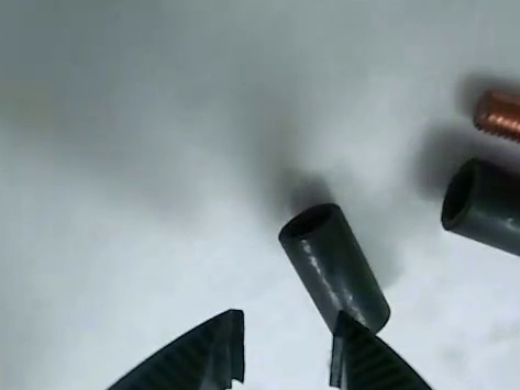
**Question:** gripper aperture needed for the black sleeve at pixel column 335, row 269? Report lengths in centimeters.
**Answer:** around 1.8 cm

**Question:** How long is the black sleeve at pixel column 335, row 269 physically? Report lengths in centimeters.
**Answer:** around 3.3 cm

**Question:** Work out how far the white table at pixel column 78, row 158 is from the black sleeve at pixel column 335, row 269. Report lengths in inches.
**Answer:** around 3.0 in

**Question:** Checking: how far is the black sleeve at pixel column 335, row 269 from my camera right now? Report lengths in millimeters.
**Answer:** around 125 mm

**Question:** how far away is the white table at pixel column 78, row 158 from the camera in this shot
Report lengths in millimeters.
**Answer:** around 137 mm

